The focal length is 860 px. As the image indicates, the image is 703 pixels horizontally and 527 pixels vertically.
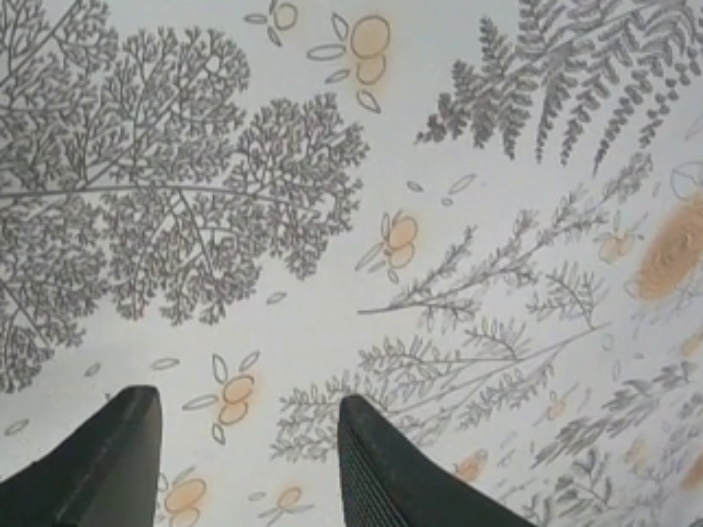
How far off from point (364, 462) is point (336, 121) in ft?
0.358

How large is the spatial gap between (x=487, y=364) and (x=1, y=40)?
0.666 ft

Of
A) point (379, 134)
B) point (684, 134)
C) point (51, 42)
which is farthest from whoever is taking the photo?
point (684, 134)

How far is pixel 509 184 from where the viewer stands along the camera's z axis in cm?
25.6

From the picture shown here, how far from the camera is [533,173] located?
0.855 feet

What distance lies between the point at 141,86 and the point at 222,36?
0.019 metres

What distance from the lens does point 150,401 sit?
0.135 metres

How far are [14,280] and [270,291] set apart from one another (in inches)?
2.67

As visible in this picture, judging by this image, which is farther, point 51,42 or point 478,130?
point 478,130

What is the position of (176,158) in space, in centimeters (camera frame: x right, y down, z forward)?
(-3.7, -2.2, 17.8)

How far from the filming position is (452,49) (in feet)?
0.701

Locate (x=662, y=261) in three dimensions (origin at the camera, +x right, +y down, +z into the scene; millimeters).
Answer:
(117, 0, 340)

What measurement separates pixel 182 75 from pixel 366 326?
0.103m

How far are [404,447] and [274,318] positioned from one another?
11.1 cm

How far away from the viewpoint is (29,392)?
0.184m

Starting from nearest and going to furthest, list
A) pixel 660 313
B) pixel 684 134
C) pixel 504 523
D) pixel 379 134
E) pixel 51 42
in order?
pixel 504 523
pixel 51 42
pixel 379 134
pixel 684 134
pixel 660 313

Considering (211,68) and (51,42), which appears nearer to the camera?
(51,42)

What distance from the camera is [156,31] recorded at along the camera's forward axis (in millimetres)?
161

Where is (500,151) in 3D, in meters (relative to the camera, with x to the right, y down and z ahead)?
(0.040, -0.031, 0.245)

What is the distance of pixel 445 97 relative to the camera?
22.1 centimetres

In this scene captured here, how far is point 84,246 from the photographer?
175 mm

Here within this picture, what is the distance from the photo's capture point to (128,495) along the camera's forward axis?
0.113 m

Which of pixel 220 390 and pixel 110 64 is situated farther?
pixel 220 390
